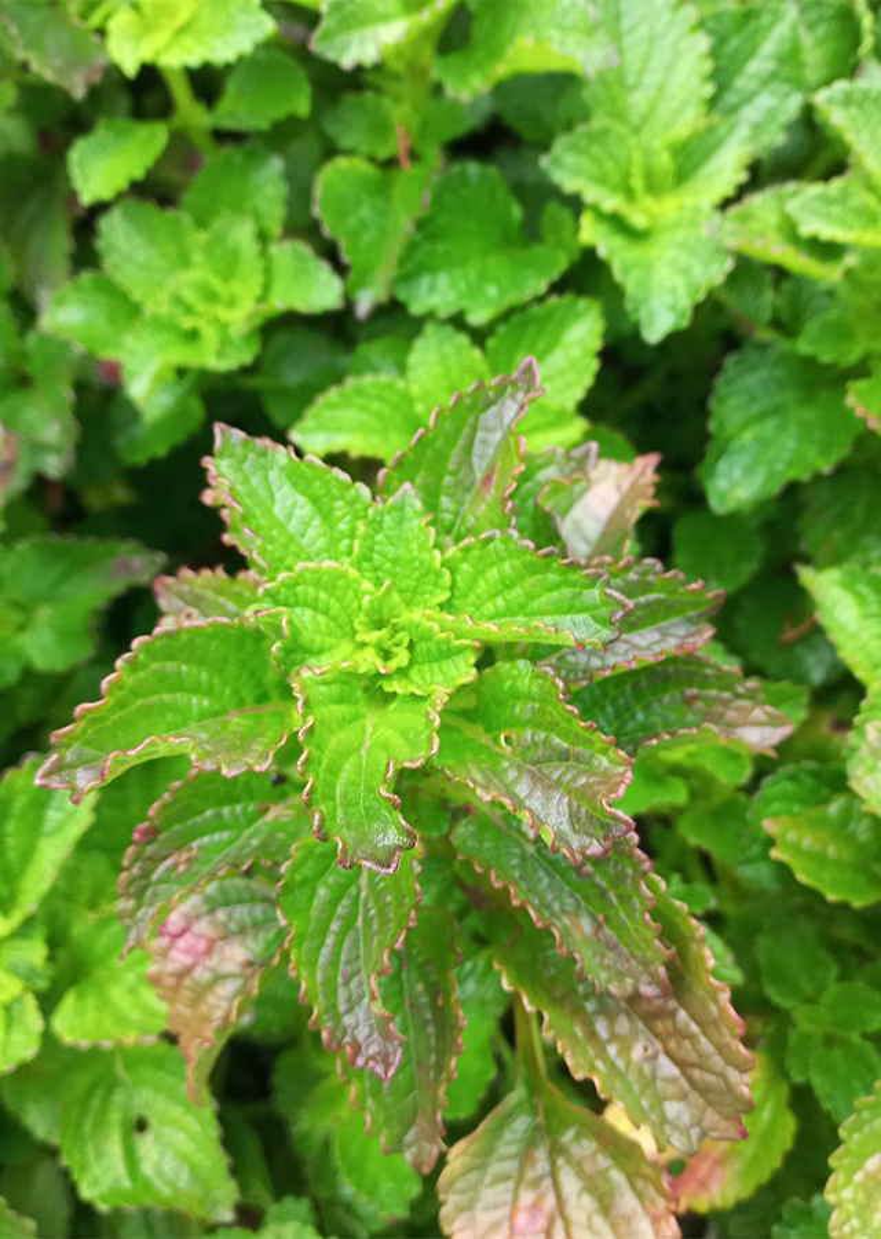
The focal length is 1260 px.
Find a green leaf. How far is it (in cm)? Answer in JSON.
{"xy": [421, 1048], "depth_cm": 23.2}
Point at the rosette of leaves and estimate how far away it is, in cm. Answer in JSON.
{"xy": [438, 806], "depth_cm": 24.3}
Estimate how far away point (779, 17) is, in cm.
29.5
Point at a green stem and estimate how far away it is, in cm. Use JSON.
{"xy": [189, 110], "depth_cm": 31.6}
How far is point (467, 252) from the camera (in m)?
0.311
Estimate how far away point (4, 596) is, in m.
0.320
